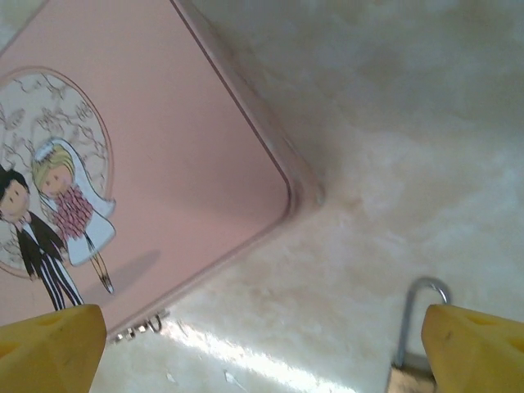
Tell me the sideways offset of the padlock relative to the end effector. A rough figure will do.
right: 89 mm
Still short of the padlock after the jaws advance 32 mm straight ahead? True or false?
true
